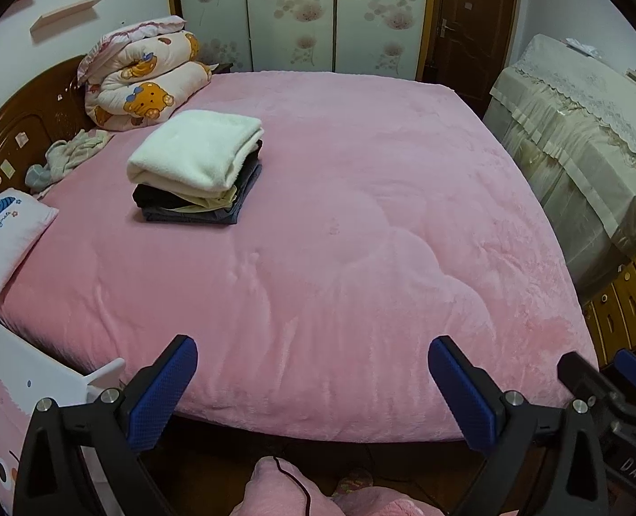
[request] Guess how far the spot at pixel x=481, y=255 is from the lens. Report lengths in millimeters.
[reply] The depth is 545 mm.
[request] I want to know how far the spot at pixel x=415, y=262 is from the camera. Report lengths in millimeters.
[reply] It's roughly 535 mm from the lens.
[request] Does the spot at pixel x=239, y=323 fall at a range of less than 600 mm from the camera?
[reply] Yes.
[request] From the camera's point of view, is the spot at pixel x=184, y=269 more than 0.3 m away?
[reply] Yes.
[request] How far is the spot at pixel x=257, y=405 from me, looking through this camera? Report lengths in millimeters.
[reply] Estimated at 383 mm.
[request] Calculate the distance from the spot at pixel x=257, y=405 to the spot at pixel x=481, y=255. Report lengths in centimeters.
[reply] approx 54.5 cm
